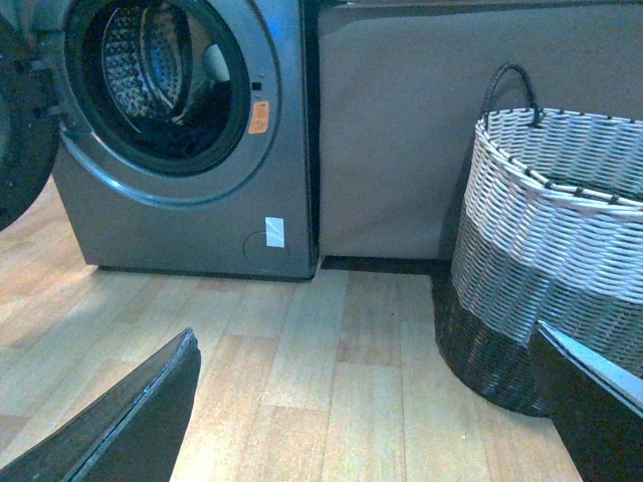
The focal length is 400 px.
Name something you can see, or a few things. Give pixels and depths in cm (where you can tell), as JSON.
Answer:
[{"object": "washing machine", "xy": [192, 231]}, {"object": "woven basket", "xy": [543, 252], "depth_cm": 52.8}]

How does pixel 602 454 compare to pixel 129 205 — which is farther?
pixel 129 205

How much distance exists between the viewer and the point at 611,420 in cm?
7.5

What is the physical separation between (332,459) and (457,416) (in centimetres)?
23.0

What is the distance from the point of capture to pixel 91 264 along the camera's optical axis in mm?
1058

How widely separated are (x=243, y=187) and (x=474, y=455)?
668 millimetres

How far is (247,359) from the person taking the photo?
79.6 centimetres

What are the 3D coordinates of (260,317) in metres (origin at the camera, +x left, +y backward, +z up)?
(0.136, -0.891, -0.160)

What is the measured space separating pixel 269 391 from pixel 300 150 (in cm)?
47.3

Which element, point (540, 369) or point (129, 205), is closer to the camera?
point (540, 369)

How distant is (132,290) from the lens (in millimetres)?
975

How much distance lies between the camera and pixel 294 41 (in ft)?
2.316

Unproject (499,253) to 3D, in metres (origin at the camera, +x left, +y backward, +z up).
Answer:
(-0.261, -0.584, -0.011)

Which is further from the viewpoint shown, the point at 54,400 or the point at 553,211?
the point at 54,400

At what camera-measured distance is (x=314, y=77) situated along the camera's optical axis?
2.563ft

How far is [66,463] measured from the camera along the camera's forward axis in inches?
2.40

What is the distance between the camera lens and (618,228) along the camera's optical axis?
1.516 ft

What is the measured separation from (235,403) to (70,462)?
706 millimetres
